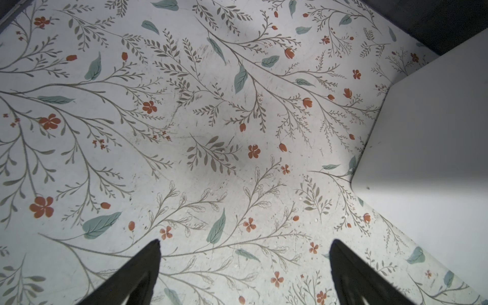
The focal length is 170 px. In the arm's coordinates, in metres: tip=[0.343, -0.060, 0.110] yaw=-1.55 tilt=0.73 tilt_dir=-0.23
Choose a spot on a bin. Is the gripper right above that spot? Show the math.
Bin: at (435, 132)
Spot straight below the gripper: (222, 225)
Gap right in the image ≈ 0.191 m
Gap up in the image ≈ 0.082 m
Image right, in the arm's axes = (cos(yaw), sin(yaw)) = (cos(-1.55), sin(-1.55)) = (0.021, -1.000)
Image up, in the arm's axes = (-sin(yaw), cos(yaw)) = (1.000, 0.021)
Move = gap right * image right + gap up * image up = 0.191 * (0.021, -1.000) + 0.082 * (1.000, 0.021) = (0.086, -0.189) m
New position = tip + move = (0.343, -0.060) + (0.086, -0.189) = (0.429, -0.249) m
Length of the move = sqrt(0.086^2 + (-0.189)^2) = 0.208 m
Lined up (within 0.02 m)? 0.208 >= 0.02, so no
